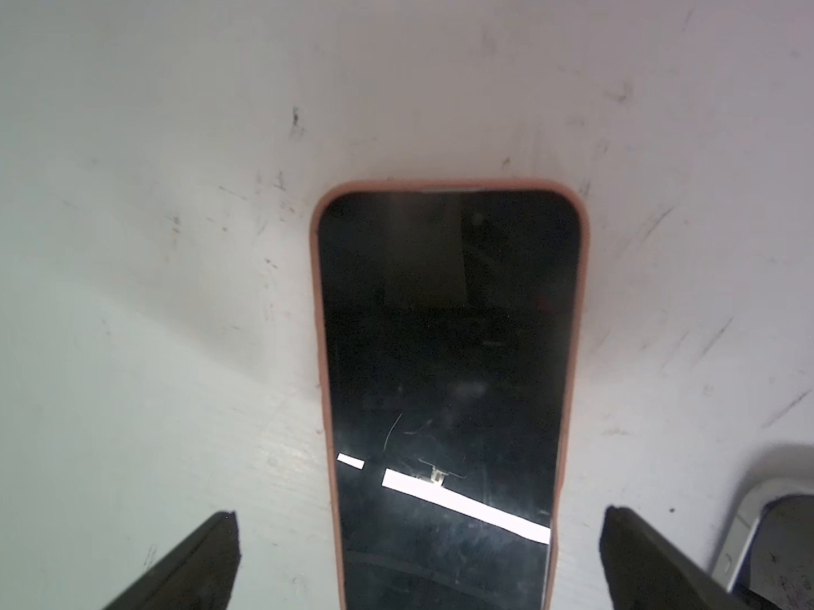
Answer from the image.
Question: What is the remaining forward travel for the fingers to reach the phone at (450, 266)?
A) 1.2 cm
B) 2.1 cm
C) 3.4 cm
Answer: C)

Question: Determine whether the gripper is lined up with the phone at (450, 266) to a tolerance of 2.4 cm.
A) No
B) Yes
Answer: A)

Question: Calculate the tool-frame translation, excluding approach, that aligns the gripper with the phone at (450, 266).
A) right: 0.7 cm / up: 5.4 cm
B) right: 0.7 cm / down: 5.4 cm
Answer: A)

